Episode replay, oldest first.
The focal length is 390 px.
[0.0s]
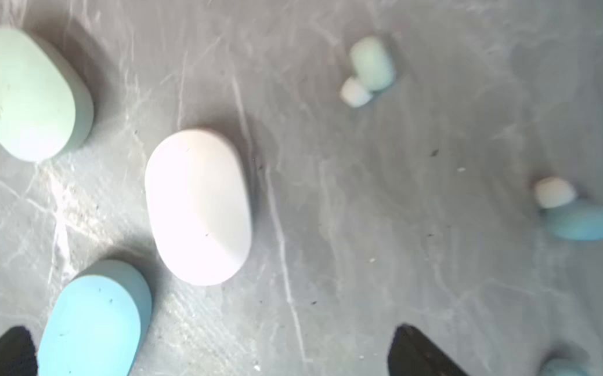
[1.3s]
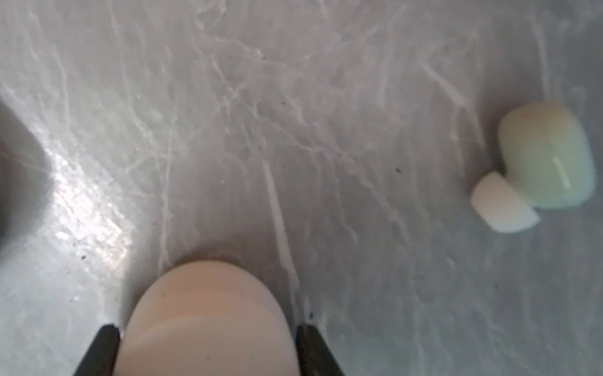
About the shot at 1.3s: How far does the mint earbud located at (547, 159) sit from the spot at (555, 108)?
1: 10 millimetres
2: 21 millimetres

1: 10 millimetres

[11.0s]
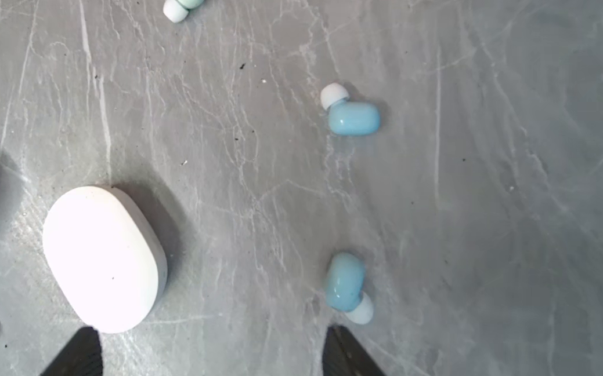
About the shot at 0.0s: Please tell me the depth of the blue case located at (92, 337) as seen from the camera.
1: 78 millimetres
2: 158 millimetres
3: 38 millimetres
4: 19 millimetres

2: 158 millimetres

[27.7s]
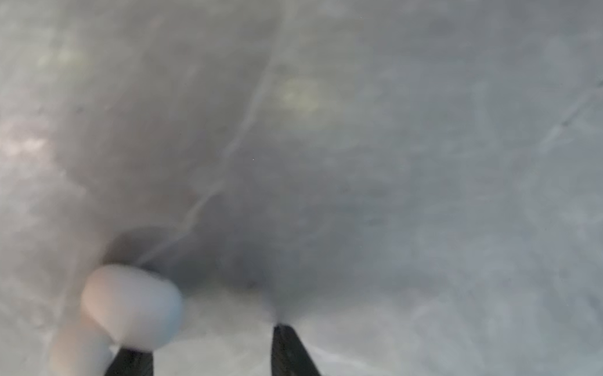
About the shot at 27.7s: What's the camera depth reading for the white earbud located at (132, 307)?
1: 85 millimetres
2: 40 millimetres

1: 85 millimetres

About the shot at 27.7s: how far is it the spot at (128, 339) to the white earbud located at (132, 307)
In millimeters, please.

7 millimetres

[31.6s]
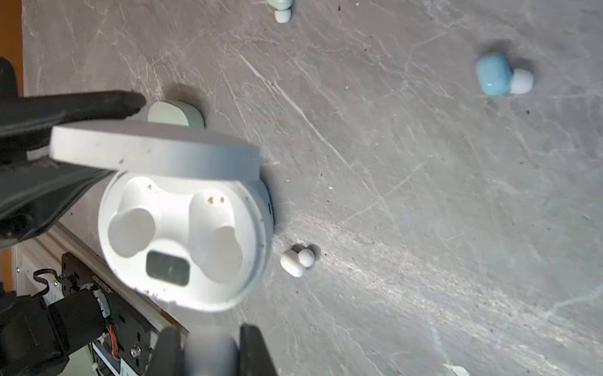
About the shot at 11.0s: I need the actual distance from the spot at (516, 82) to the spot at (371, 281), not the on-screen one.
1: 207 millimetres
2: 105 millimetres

2: 105 millimetres

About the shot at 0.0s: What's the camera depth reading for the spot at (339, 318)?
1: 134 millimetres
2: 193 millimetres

2: 193 millimetres

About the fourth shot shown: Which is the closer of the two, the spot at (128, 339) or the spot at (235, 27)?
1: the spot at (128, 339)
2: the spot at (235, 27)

2: the spot at (235, 27)

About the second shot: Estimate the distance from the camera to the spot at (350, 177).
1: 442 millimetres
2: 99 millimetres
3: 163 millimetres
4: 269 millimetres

2: 99 millimetres

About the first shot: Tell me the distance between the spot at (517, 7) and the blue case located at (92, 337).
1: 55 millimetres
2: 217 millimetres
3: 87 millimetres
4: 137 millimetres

2: 217 millimetres

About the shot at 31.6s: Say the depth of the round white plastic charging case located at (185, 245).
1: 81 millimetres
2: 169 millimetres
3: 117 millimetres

3: 117 millimetres

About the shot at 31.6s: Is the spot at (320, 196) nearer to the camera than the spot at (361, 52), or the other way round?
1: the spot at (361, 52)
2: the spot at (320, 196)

1: the spot at (361, 52)

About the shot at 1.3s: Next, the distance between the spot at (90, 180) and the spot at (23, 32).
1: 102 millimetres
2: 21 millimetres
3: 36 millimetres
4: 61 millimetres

3: 36 millimetres

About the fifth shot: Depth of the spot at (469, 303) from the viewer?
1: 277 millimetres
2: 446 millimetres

1: 277 millimetres

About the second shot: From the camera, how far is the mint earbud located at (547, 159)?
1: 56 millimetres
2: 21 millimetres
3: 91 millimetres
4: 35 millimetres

3: 91 millimetres

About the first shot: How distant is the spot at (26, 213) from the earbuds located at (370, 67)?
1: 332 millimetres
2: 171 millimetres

2: 171 millimetres

